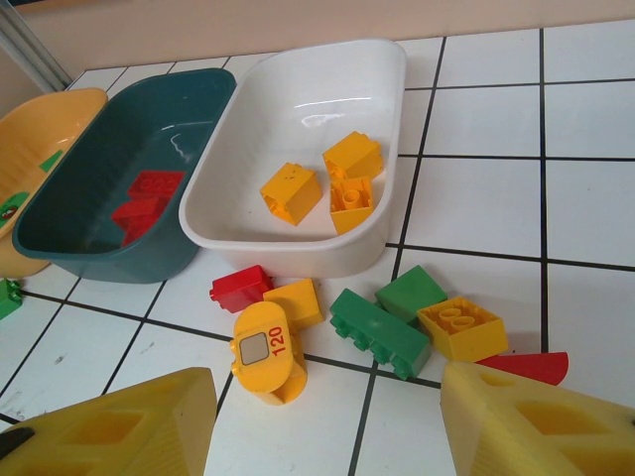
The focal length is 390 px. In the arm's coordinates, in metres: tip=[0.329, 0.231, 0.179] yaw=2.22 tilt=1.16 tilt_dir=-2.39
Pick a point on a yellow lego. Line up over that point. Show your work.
Yellow lego: pixel (462, 327)
Spot straight below the gripper: below the picture
Error right in the picture ≈ 0.048 m
Error up in the picture ≈ 0.069 m
Picture right, in the arm's axes = (cos(yaw), sin(yaw)) = (cos(2.22), sin(2.22)) = (-0.605, 0.797)
Picture up, in the arm's axes = (-sin(yaw), cos(yaw)) = (-0.797, -0.605)
Move = error right · picture right + error up · picture up = 0.048 · (-0.605, 0.797) + 0.069 · (-0.797, -0.605) = (-0.084, -0.003) m
New position = tip + move = (0.329, 0.231) + (-0.084, -0.003) = (0.245, 0.228) m
Length of the move = √((-0.084)² + (-0.003)²) = 0.084 m
Already lined up (within 0.02 m)? 0.084 ≥ 0.02, so no
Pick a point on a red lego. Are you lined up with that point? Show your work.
Red lego: pixel (240, 288)
Spot straight below the gripper: below the picture
Error right in the picture ≈ -0.094 m
Error up in the picture ≈ 0.124 m
Picture right, in the arm's axes = (cos(yaw), sin(yaw)) = (cos(2.22), sin(2.22)) = (-0.605, 0.797)
Picture up, in the arm's axes = (-sin(yaw), cos(yaw)) = (-0.797, -0.605)
Move = error right · picture right + error up · picture up = -0.094 · (-0.605, 0.797) + 0.124 · (-0.797, -0.605) = (-0.042, -0.150) m
New position = tip + move = (0.329, 0.231) + (-0.042, -0.150) = (0.287, 0.081) m
Length of the move = √((-0.042)² + (-0.150)²) = 0.156 m
Lined up (within 0.02 m)? 0.156 ≥ 0.02, so no
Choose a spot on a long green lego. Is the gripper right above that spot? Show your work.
Long green lego: pixel (379, 332)
Spot straight below the gripper: below the picture
Error right in the picture ≈ 0.002 m
Error up in the picture ≈ 0.077 m
Picture right, in the arm's axes = (cos(yaw), sin(yaw)) = (cos(2.22), sin(2.22)) = (-0.605, 0.797)
Picture up, in the arm's axes = (-sin(yaw), cos(yaw)) = (-0.797, -0.605)
Move = error right · picture right + error up · picture up = 0.002 · (-0.605, 0.797) + 0.077 · (-0.797, -0.605) = (-0.063, -0.045) m
New position = tip + move = (0.329, 0.231) + (-0.063, -0.045) = (0.266, 0.186) m
Length of the move = √((-0.063)² + (-0.045)²) = 0.077 m
Lined up (within 0.02 m)? 0.077 ≥ 0.02, so no
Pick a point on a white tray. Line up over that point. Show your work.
White tray: pixel (298, 89)
Spot straight below the gripper: below the picture
Error right in the picture ≈ -0.052 m
Error up in the picture ≈ 0.363 m
Picture right, in the arm's axes = (cos(yaw), sin(yaw)) = (cos(2.22), sin(2.22)) = (-0.605, 0.797)
Picture up, in the arm's axes = (-sin(yaw), cos(yaw)) = (-0.797, -0.605)
Move = error right · picture right + error up · picture up = -0.052 · (-0.605, 0.797) + 0.363 · (-0.797, -0.605) = (-0.258, -0.261) m
New position = tip + move = (0.329, 0.231) + (-0.258, -0.261) = (0.071, -0.030) m
Length of the move = √((-0.258)² + (-0.261)²) = 0.367 m
Already lined up (within 0.02 m)? 0.367 ≥ 0.02, so no
